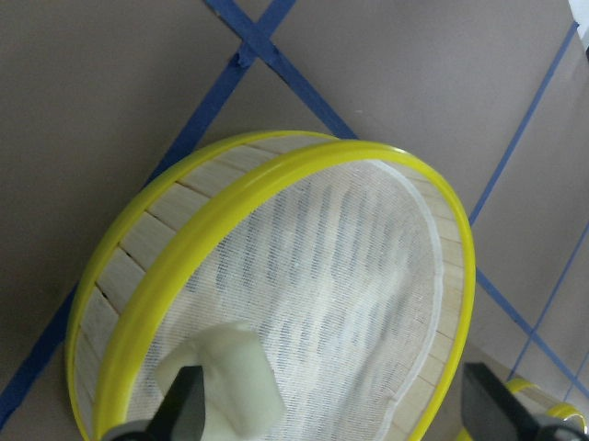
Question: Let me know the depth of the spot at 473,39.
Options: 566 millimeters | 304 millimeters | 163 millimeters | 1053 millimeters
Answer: 304 millimeters

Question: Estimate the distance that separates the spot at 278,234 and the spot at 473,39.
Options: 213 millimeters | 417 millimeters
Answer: 213 millimeters

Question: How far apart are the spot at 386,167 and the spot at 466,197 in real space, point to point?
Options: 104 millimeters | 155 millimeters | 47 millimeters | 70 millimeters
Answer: 155 millimeters

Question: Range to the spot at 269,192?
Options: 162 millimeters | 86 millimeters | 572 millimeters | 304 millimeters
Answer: 162 millimeters

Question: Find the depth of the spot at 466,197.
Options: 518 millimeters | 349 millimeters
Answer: 349 millimeters

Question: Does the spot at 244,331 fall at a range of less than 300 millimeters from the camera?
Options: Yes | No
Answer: Yes

